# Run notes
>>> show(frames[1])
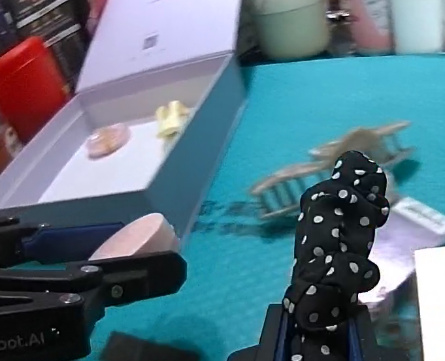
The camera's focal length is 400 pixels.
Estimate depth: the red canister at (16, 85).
I'd say 45.6 centimeters.
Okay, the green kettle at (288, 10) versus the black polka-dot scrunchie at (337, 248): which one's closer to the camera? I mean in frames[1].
The black polka-dot scrunchie, I think.
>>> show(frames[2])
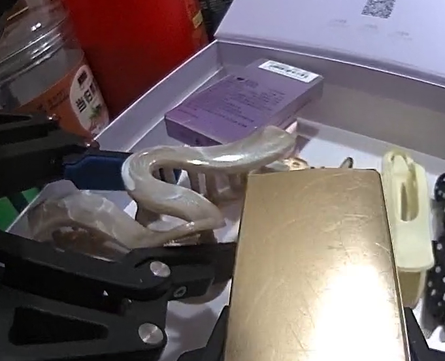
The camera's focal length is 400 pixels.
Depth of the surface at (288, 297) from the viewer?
About 9.5 centimeters from the camera.
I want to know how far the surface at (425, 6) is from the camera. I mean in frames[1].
37.2 centimeters.
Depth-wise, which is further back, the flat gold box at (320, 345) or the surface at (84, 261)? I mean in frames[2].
I think the surface at (84, 261).
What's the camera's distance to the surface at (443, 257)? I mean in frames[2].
16.1 centimeters or so.
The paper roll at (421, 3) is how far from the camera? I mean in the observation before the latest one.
Around 37.2 centimeters.
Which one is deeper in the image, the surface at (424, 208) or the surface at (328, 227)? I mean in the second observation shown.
The surface at (424, 208), by depth.
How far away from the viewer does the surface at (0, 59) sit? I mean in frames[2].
It's roughly 24.0 centimeters from the lens.
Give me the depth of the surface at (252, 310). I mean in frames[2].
The camera is 9.5 centimeters from the surface at (252, 310).
